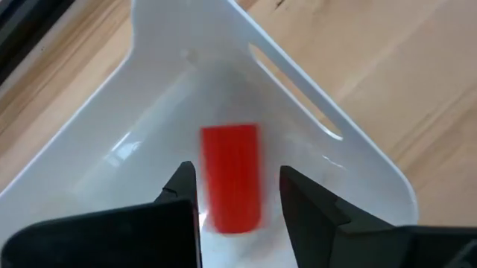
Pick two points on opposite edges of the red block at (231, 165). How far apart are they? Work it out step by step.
Actual span ≈ 6.7 cm
Opposite edges: (228, 125), (236, 233)
Span in the image = √((236 - 228)² + (233 - 125)²) = 108 px
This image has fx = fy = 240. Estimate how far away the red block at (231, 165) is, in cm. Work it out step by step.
Depth = focal length · actual span / span in the image = 240 · 6.7 / 108 = 14.9 cm
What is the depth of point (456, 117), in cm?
15.6
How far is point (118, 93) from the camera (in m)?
0.17
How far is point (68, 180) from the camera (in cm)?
17.4
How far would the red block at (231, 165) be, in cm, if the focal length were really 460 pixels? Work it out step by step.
Depth = focal length · actual span / span in the image = 460 · 6.7 / 108 = 28.5 cm
